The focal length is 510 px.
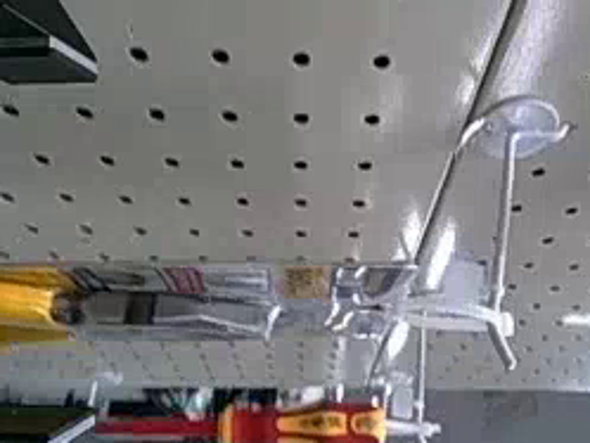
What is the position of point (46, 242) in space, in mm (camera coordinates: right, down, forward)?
(-142, 13, 303)

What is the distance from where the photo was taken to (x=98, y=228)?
0.949ft

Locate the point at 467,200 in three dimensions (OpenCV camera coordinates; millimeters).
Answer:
(89, -11, 259)

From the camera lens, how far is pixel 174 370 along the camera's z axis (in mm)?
562

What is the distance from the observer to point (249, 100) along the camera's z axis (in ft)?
0.686

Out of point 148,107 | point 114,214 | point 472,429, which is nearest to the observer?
point 148,107

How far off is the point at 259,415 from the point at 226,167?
6.48 inches

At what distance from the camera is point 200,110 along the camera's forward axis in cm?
21.4

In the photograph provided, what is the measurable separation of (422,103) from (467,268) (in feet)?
0.477

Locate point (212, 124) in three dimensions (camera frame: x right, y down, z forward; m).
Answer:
(-0.034, -0.041, 0.221)

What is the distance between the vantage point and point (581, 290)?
337mm

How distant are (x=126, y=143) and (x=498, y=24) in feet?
0.519

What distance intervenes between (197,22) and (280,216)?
11.7 cm

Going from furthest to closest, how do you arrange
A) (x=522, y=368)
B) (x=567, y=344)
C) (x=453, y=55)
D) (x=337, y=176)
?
(x=522, y=368) > (x=567, y=344) > (x=337, y=176) > (x=453, y=55)

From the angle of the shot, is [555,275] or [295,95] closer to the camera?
[295,95]

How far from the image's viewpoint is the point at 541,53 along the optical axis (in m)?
0.184

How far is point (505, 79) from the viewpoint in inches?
7.65

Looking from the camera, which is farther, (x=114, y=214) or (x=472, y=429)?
(x=472, y=429)

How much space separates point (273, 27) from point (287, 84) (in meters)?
0.025

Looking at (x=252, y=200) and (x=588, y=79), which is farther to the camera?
(x=252, y=200)

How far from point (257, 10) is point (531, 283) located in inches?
10.13

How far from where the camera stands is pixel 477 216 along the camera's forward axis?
0.270 m

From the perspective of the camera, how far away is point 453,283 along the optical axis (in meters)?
0.326
